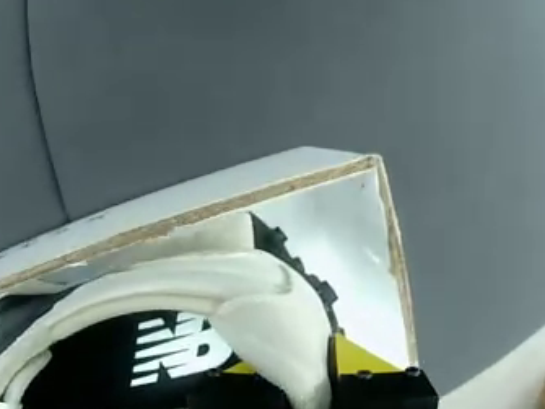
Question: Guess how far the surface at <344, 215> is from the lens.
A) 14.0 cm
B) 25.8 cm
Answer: A)

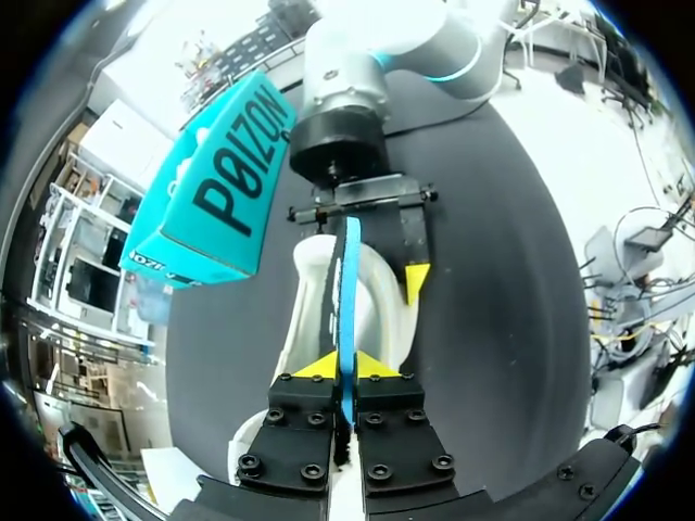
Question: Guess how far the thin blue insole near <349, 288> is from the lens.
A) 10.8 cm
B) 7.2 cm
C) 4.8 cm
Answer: A)

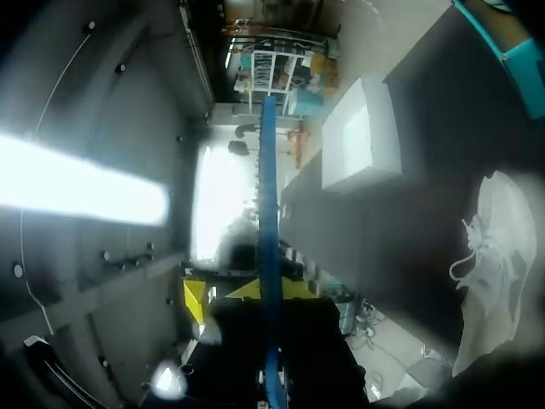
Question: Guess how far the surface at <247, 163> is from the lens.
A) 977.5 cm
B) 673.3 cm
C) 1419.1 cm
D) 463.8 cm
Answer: D)

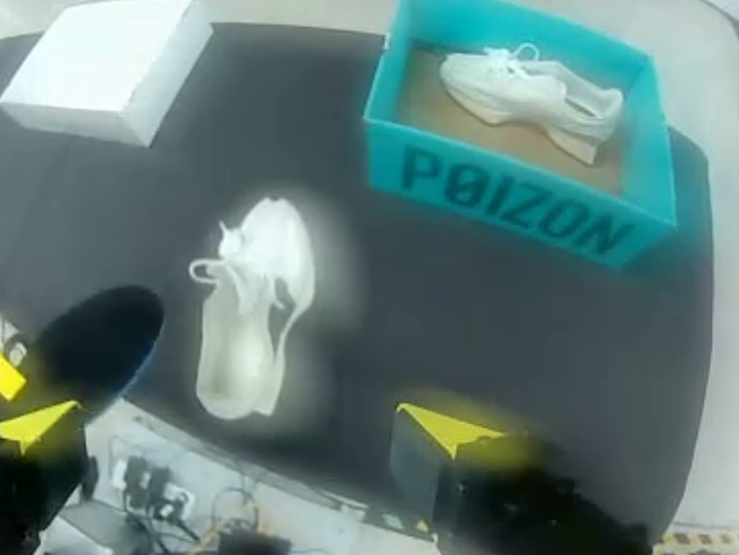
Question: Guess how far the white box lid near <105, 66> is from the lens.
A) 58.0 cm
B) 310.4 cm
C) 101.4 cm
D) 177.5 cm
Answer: A)

